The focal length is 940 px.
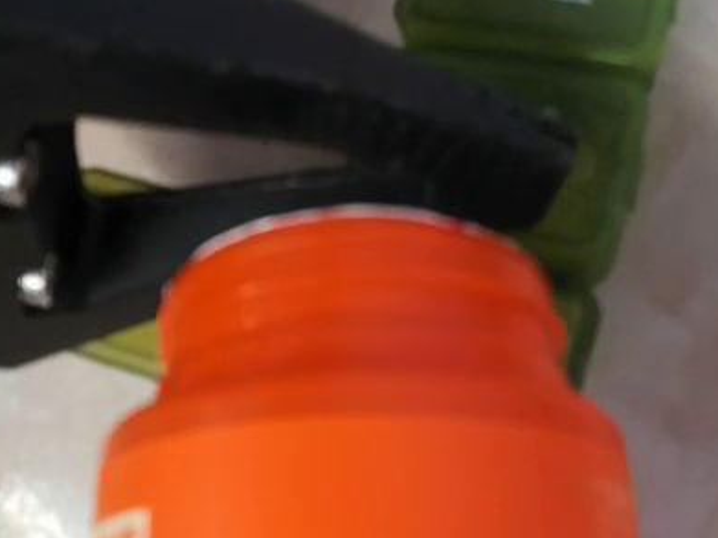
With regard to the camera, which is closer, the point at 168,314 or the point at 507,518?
the point at 507,518

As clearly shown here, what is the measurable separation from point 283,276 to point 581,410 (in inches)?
1.09

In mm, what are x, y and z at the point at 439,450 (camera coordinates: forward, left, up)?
(67, -6, -13)

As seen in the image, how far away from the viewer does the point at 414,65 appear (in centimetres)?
10.0

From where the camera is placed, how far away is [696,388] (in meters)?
0.134

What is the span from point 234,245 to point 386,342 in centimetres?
1.9

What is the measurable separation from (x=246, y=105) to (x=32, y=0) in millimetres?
24

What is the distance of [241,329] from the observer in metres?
0.080

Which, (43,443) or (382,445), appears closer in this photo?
(382,445)

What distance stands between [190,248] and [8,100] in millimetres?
39

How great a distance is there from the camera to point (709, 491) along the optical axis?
129 mm

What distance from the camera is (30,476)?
16.7cm

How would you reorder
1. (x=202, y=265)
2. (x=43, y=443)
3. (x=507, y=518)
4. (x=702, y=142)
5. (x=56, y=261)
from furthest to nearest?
(x=43, y=443), (x=702, y=142), (x=56, y=261), (x=202, y=265), (x=507, y=518)

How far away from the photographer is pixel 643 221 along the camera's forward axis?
0.143 meters

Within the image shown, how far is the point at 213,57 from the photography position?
86 mm

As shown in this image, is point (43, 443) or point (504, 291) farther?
point (43, 443)

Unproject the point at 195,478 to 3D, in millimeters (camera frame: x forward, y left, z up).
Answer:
(69, 12, -16)

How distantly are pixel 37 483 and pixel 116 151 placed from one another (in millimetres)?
65

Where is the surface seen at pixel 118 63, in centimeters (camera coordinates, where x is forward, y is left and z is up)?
(8.2, 2.2, 1.9)

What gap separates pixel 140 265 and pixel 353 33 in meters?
0.042

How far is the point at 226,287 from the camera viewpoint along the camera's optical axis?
0.083m

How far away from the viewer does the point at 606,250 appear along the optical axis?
12.2cm

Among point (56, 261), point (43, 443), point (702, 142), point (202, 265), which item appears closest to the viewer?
point (202, 265)
